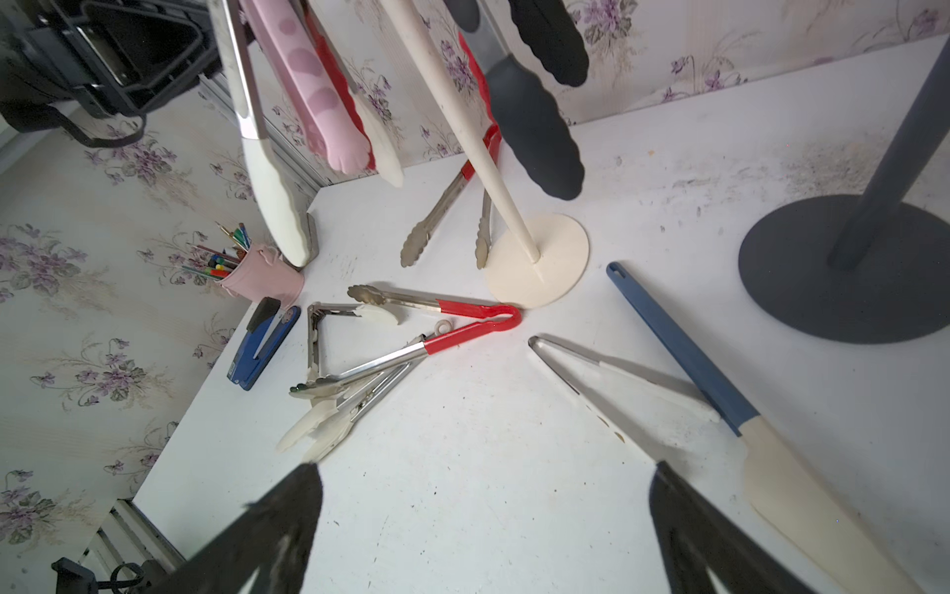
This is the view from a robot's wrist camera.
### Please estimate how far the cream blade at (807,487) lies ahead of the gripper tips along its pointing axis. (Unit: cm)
7.0cm

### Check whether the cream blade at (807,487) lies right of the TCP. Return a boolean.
true

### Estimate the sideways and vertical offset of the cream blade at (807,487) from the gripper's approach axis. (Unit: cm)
right: 19.7cm / down: 9.8cm

